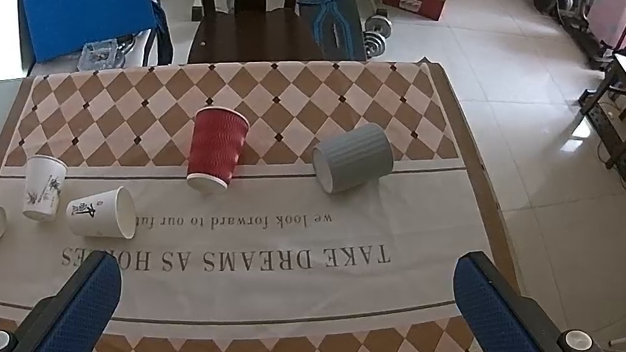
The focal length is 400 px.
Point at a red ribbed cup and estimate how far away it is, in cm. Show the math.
Pixel: (220, 131)
Endpoints: (211, 193), (223, 108)
Apparent size = sqrt((223 - 211)^2 + (193 - 108)^2) = 86 px
Real size: about 12.6 cm
Depth = focal length * real size / apparent size = 400 * 12.6 / 86 = 58.6 cm
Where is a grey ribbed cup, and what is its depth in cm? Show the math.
Pixel: (356, 157)
Endpoints: (343, 134), (362, 183)
Apparent size = sqrt((362 - 343)^2 + (183 - 134)^2) = 53 px
Real size: about 7.6 cm
Depth = focal length * real size / apparent size = 400 * 7.6 / 53 = 57.4 cm
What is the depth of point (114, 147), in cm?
63.7
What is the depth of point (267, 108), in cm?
70.5
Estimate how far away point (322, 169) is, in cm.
58.6
